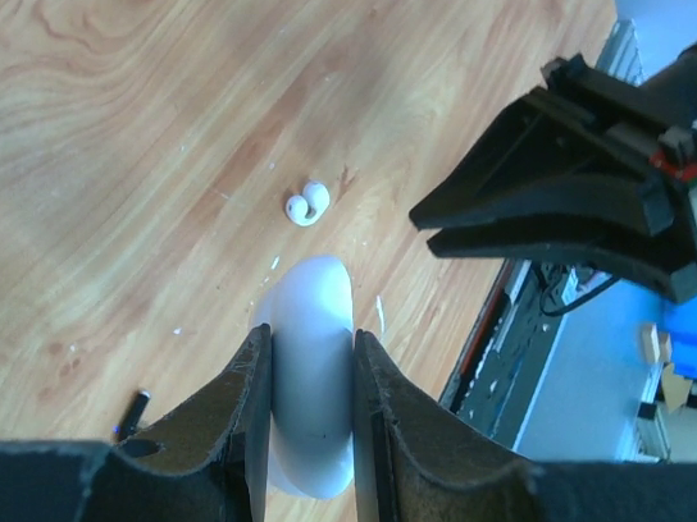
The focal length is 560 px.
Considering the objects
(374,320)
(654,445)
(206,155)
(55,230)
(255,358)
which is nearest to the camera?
(255,358)

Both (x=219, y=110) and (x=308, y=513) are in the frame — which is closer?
(x=219, y=110)

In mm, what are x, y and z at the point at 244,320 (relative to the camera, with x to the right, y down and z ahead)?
(-57, 33, 300)

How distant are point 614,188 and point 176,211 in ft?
0.620

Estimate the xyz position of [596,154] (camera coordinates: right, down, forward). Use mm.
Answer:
(96, -41, 220)

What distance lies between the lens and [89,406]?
0.237 m

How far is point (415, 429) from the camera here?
8.5cm

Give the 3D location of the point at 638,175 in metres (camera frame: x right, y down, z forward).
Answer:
(0.102, -0.030, 0.201)

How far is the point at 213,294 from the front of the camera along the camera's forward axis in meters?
0.284

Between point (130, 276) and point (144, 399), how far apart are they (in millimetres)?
59

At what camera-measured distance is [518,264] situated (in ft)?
1.810

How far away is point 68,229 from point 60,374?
0.202 feet

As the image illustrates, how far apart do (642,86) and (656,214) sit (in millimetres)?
67

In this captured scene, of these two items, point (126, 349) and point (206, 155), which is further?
point (206, 155)

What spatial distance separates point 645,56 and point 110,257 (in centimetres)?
80.2

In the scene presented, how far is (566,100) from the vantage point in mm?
250

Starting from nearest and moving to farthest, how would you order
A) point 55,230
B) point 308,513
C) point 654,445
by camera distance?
point 55,230 < point 308,513 < point 654,445

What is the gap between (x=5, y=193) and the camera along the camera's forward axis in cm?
20.8

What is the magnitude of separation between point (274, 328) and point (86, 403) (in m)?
0.142

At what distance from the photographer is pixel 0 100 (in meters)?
0.204

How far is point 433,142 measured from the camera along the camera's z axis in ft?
1.391

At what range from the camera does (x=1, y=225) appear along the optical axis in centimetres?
20.7

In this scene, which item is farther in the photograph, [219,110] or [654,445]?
[654,445]
